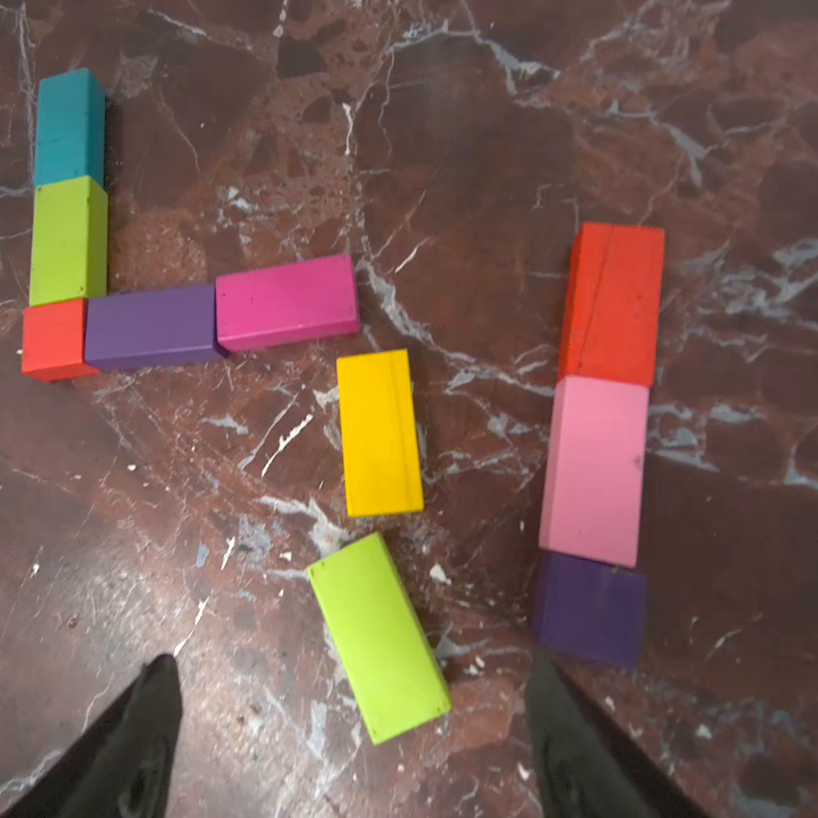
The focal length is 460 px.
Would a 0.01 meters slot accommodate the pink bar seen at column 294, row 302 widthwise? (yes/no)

No

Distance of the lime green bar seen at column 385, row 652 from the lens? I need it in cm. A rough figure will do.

It's about 16 centimeters away.

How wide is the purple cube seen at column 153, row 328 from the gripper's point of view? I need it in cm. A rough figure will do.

I'd estimate 3 centimeters.

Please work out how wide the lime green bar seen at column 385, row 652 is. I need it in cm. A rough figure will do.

Looks like 3 centimeters.

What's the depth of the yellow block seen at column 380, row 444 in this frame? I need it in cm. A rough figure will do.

Depth: 18 centimeters.

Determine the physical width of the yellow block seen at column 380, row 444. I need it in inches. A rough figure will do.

1 inch or so.

